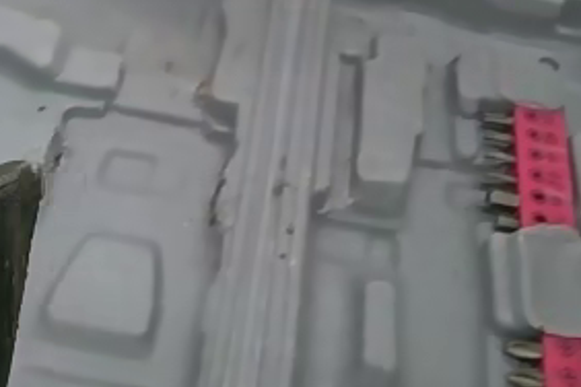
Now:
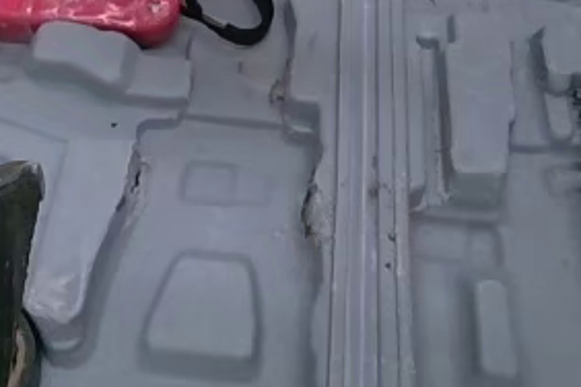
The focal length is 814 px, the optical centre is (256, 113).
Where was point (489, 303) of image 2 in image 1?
[378, 302]
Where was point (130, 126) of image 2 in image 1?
[57, 112]
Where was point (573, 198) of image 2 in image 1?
[471, 214]
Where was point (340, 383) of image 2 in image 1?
[226, 363]
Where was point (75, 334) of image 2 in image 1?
out of view
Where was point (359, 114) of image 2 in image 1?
[275, 117]
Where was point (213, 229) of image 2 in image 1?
[124, 214]
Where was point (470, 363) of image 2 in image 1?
[354, 356]
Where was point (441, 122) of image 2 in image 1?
[353, 132]
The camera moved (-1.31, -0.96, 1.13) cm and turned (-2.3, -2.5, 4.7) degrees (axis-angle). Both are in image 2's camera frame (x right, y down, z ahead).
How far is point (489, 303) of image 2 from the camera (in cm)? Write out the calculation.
In image 1: (378, 302)
Lens distortion: small
With the camera's turn undone = (378, 302) rotated by (2.3, 2.5, -4.7) degrees = (427, 257)
Parallax in x = 427 − 489 = -62 px
Pixels from centre = 427 − 256 = 171 px
Depth = (focal length × move right − pixels from centre × move ahead) ÷ parallax = (814 × (-1.31) − 171 × 1.13) ÷ (-62) = (-1066.34 − 193.23) ÷ (-62) = -1259.57 ÷ (-62) = 20.3 cm
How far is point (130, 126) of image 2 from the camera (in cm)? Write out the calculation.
In image 1: (57, 112)
Lens distortion: small
With the camera's turn undone = (57, 112) rotated by (2.3, 2.5, -4.7) degrees = (93, 94)
Parallax in x = 93 − 130 = -37 px
Pixels from centre = 93 − 256 = -163 px
Depth = (focal length × move right − pixels from centre × move ahead) ÷ parallax = (814 × (-1.31) − (-163) × 1.13) ÷ (-37) = (-1066.34 − (-184.19)) ÷ (-37) = -882.15 ÷ (-37) = 23.8 cm
